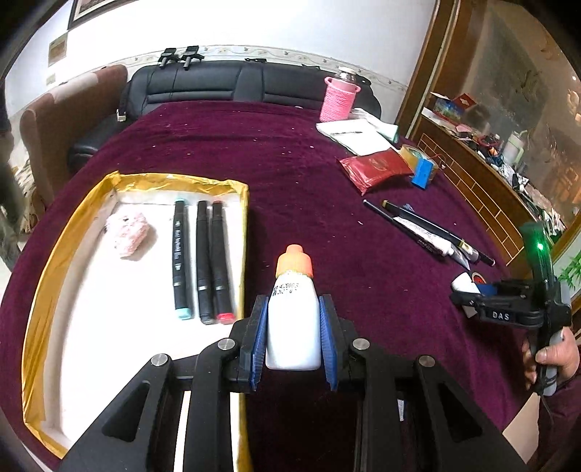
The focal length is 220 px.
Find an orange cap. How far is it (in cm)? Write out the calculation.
Location: (295, 264)
Edges: (278, 260), (311, 261)
Size in the image = sqrt((311 - 278)^2 + (261 - 260)^2) = 33 px
Actual size: about 1.9 cm
Depth = focal length * actual size / size in the image = 220 * 1.9 / 33 = 12.7 cm
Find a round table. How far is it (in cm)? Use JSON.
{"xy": [290, 152], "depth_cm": 39.4}
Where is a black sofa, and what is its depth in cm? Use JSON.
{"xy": [232, 85], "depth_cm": 110.5}
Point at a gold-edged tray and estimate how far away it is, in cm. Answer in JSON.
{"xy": [244, 225], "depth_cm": 19.6}
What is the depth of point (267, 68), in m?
1.107
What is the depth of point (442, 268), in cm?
27.2
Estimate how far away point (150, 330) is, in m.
0.147
